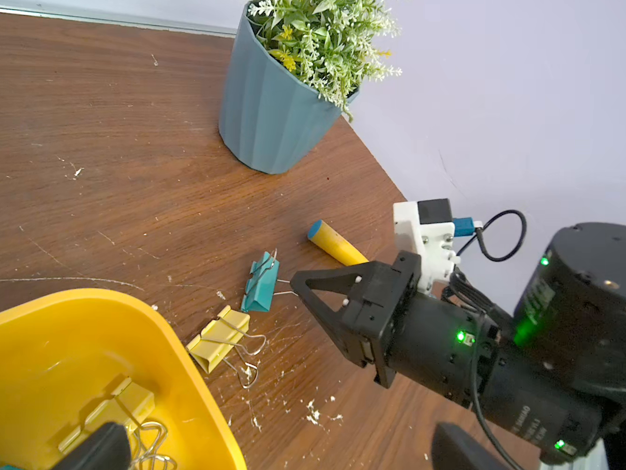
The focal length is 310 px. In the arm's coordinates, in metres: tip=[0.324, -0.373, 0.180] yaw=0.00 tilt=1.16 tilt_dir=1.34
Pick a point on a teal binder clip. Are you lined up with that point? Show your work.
Teal binder clip: at (264, 271)
Going straight down, the gripper lands at: (166, 467)
Error right in the image ≈ 0.059 m
Error up in the image ≈ 0.147 m
Image right, in the arm's axes = (cos(yaw), sin(yaw)) = (cos(0.00), sin(0.00)) = (1.000, 0.000)
Image up, in the arm's axes = (-sin(yaw), cos(yaw)) = (0.000, 1.000)
Move = error right × image right + error up × image up = 0.059 × (1.000, 0.000) + 0.147 × (0.000, 1.000) = (0.059, 0.147) m
New position = tip + move = (0.324, -0.373) + (0.059, 0.147) = (0.383, -0.226) m
Distance to move = √(0.059² + 0.147²) = 0.158 m
Lined up (within 0.02 m)? 0.158 ≥ 0.02, so no
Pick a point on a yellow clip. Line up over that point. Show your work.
Yellow clip: at (207, 351)
Going straight down, the gripper lands at: (166, 467)
Error right in the image ≈ 0.015 m
Error up in the image ≈ 0.070 m
Image right, in the arm's axes = (cos(yaw), sin(yaw)) = (cos(0.00), sin(0.00)) = (1.000, 0.000)
Image up, in the arm's axes = (-sin(yaw), cos(yaw)) = (0.000, 1.000)
Move = error right × image right + error up × image up = 0.015 × (1.000, 0.000) + 0.070 × (0.000, 1.000) = (0.015, 0.070) m
New position = tip + move = (0.324, -0.373) + (0.015, 0.070) = (0.339, -0.303) m
Distance to move = √(0.015² + 0.070²) = 0.072 m
Lined up before moving (within 0.02 m)? 0.072 ≥ 0.02, so no
